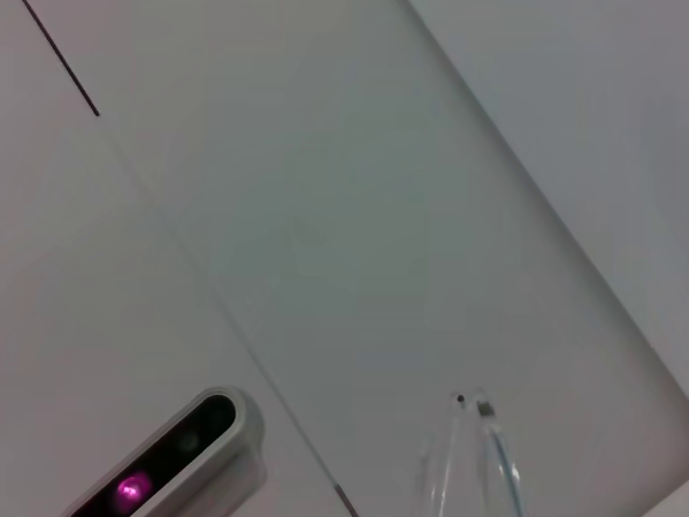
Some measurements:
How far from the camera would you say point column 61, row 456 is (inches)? I'd estimate 24.3 inches.
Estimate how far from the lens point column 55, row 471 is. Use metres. Point column 55, row 471 sits about 0.617 metres away.
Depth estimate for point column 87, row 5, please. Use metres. Roughly 0.630 metres from the viewpoint.
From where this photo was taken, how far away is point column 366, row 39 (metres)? It's 0.657 metres away.
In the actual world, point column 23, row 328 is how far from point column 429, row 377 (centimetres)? It comes to 36.2 centimetres.
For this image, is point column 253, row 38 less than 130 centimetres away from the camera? Yep.
